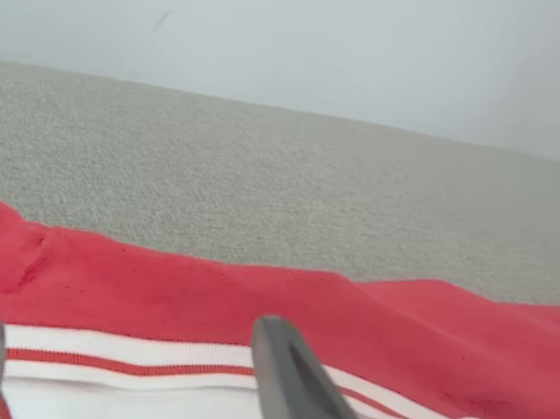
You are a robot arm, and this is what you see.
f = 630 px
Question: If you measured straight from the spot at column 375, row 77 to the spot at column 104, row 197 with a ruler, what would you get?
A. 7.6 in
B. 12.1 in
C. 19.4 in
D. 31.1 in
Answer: C.

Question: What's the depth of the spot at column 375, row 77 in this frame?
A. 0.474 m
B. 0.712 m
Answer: B.

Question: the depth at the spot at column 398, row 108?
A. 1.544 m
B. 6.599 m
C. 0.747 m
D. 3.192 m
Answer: C.

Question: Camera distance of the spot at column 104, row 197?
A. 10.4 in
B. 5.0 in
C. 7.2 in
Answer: A.

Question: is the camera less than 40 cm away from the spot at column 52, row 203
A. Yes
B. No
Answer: A.

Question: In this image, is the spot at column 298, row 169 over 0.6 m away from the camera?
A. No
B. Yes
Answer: A.

